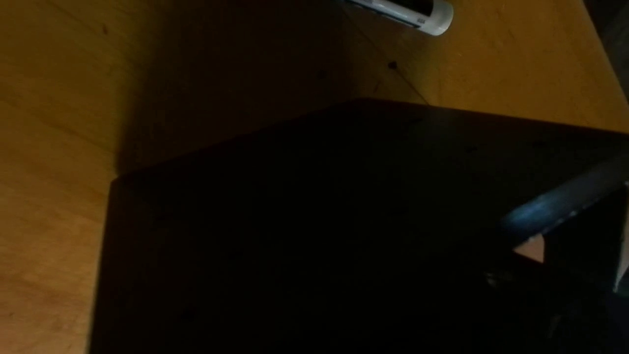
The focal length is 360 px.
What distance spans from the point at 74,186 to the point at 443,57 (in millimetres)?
214

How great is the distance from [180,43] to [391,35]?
11.5 cm

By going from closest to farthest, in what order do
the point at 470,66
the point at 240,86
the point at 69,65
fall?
the point at 69,65
the point at 240,86
the point at 470,66

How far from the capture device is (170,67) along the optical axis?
0.161m

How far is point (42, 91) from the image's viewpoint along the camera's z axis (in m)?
0.143

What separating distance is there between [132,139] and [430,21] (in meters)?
0.164

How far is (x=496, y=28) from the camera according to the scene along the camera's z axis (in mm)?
240

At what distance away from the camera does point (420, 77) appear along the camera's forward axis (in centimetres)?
22.4

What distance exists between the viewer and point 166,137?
16.8 cm

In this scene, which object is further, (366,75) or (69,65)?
(366,75)

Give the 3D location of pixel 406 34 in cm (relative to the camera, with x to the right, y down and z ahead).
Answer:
(5.3, -8.5, 21.1)

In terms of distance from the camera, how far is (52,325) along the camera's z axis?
0.552ft

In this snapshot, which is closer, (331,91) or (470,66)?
(331,91)

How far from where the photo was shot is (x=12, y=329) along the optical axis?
0.529ft

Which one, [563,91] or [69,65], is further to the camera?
[563,91]

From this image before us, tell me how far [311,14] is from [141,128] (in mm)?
100

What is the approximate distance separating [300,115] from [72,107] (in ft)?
0.336

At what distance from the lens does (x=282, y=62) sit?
0.183 metres

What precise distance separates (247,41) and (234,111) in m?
0.034

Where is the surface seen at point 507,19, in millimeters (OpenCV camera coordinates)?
(128, -107, 242)

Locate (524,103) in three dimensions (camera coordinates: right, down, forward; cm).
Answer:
(15.8, -5.8, 27.3)

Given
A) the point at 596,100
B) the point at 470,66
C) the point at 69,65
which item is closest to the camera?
the point at 69,65

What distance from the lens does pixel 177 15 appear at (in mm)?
156
